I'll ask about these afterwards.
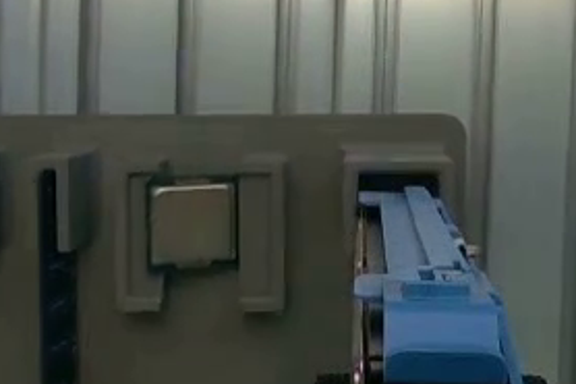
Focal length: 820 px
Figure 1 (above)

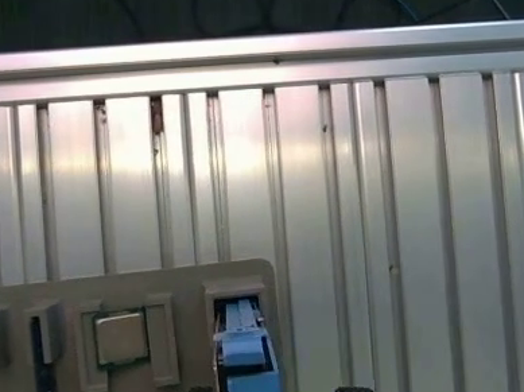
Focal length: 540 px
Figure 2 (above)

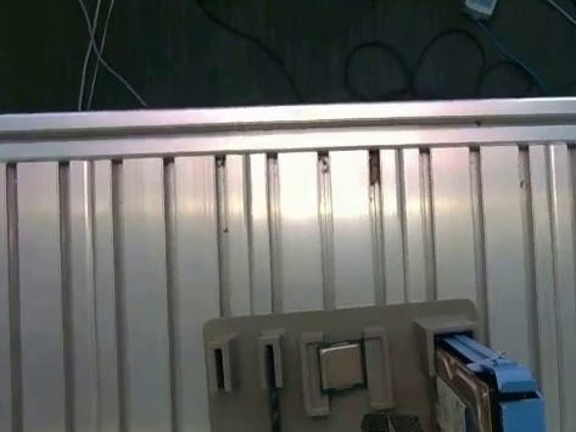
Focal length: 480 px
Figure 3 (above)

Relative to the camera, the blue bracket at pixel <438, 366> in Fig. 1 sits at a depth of 4.7 inches.
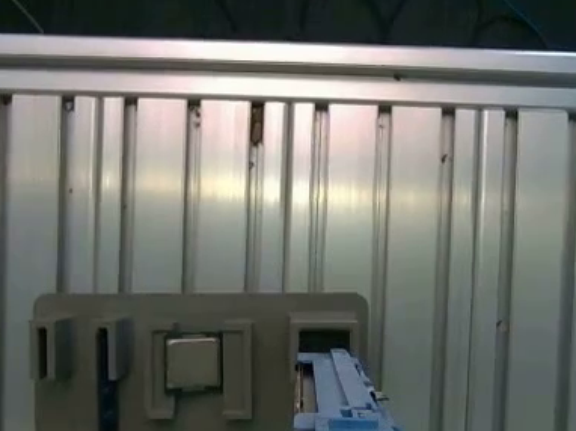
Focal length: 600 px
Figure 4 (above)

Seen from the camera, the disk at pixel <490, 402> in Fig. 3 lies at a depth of 8.6 inches.
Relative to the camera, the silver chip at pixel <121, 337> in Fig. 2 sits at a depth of 13.9 inches.
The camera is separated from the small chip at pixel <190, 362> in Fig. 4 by 14.2 inches.
